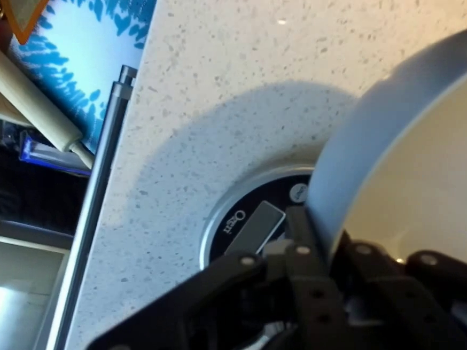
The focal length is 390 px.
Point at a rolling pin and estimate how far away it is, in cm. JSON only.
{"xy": [21, 96], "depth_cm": 79.6}
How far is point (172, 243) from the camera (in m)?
0.309
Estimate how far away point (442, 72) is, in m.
0.120
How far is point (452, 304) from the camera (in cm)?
11.4
